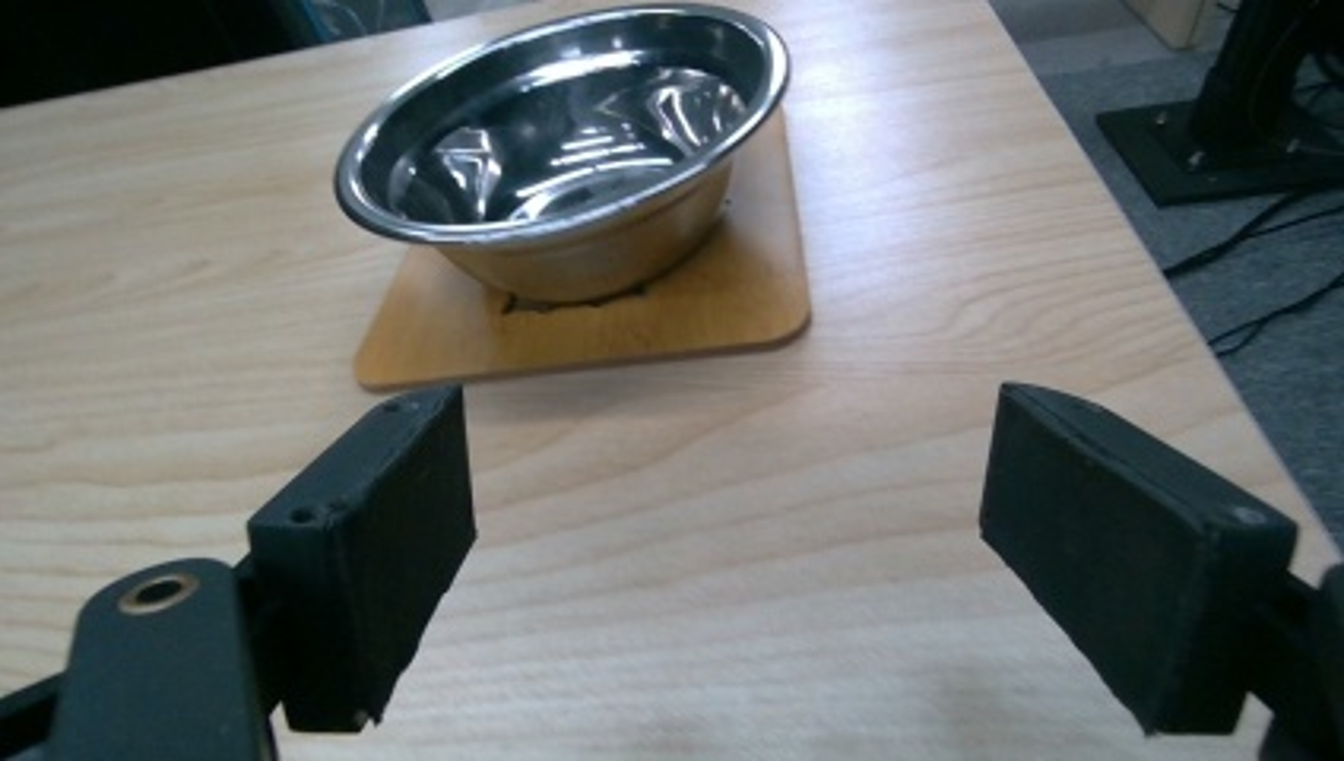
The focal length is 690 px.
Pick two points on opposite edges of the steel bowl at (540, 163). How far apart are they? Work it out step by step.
Actual size ≈ 11.3 cm
Opposite edges: (348, 216), (773, 110)
Apparent size = √((773 − 348)² + (216 − 110)²) = 438 px
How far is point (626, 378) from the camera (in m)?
0.19
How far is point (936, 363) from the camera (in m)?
0.17
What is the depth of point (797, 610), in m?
0.14
